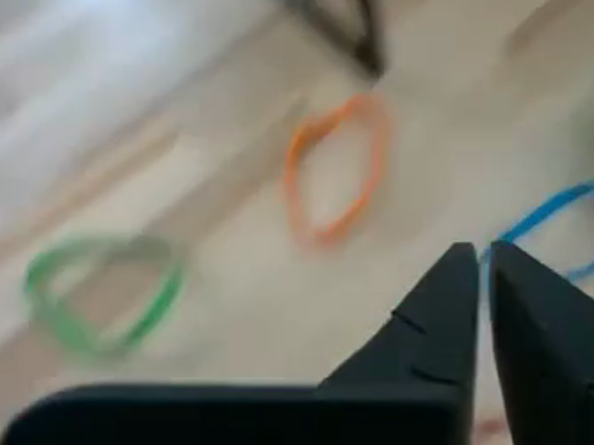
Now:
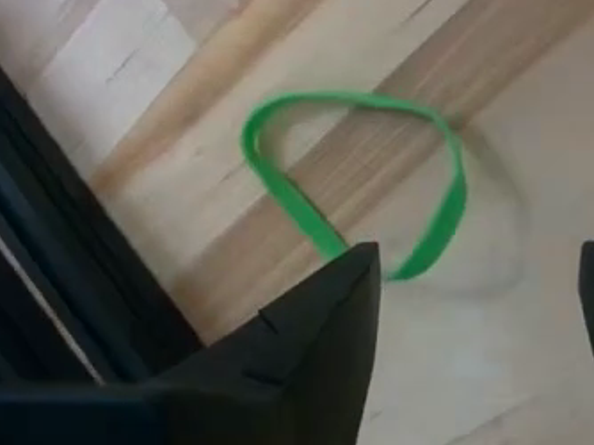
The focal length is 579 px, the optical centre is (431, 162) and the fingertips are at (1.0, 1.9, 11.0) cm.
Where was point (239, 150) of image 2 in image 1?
[18, 288]
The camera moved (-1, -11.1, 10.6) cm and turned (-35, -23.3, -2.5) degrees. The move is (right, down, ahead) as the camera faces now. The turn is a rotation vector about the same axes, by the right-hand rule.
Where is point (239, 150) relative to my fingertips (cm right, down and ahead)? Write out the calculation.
Same point in image 1: (18, 288)
Lens distortion: small
With the camera's turn undone = (18, 288) rotated by (35, 23.3, 2.5) degrees = (299, -88)
Disparity in y = -88 - 150 = -238 px
Pixels from centre = -88 - 162 = -250 px
Depth = (focal length × move down - pixels from centre × move ahead) / disparity = (579 × (-11.1) - (-250) × 10.6) / (-238) = (-6426.9 - (-2650)) / (-238) = -3776.9 / (-238) = 15.9 cm
Right of the camera = (x - centre x) × depth / focal length = (239 - 431) × 15.9 / 579 = -5.3 cm
Down from the camera = (y - centre y) × depth / focal length = (150 - 162) × 15.9 / 579 = -0.3 cm
From the fingertips = (right, down, depth) - fingertips = (-5.3, -0.3, 15.9) - (1.0, 1.9, 11.0) = (-6.3, -2.2, 4.9) cm
Would the fingertips close on that exact spot? no
